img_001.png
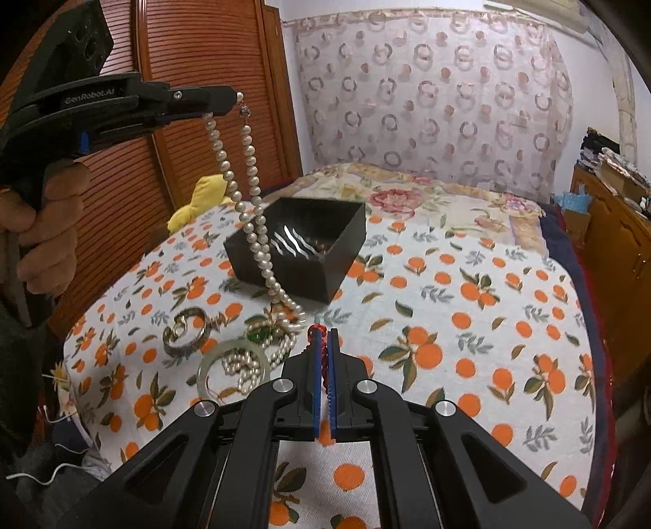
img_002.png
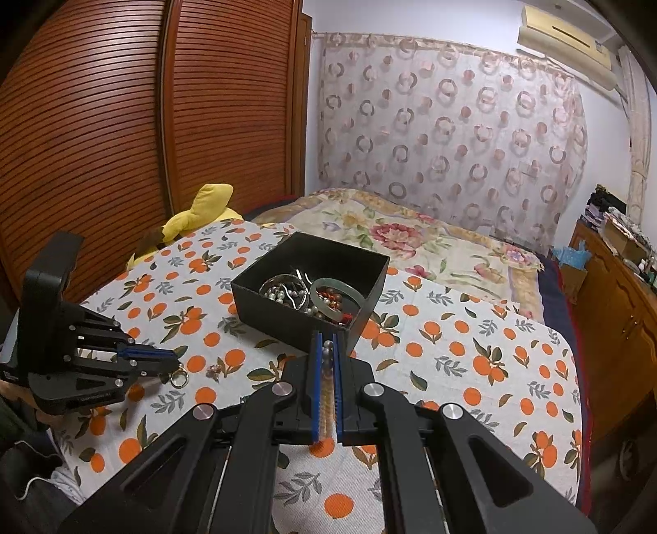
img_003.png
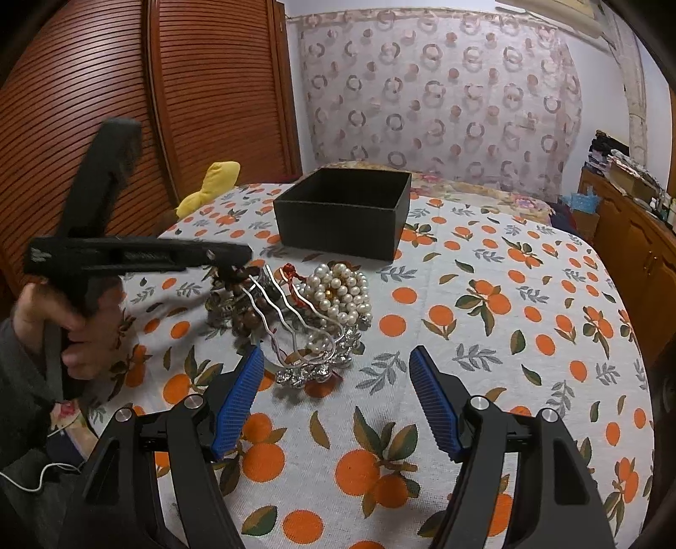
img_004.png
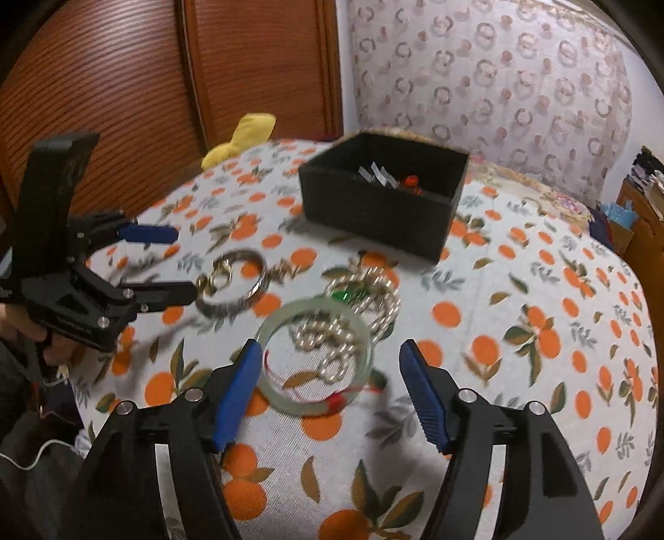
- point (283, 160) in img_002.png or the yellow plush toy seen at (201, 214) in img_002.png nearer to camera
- the yellow plush toy seen at (201, 214) in img_002.png
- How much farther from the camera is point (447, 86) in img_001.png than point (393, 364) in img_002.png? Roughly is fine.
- 43 inches
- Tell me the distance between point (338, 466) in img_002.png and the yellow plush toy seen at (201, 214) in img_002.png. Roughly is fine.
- roughly 26 inches
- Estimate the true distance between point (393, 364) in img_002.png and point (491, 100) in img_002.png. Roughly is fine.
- roughly 82 inches
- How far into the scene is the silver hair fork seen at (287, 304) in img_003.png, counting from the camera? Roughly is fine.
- roughly 8 inches
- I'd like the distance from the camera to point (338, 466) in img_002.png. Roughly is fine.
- roughly 6 inches
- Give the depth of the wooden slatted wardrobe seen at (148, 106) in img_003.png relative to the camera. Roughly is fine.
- roughly 22 inches
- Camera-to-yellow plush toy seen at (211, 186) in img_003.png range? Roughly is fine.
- roughly 24 inches
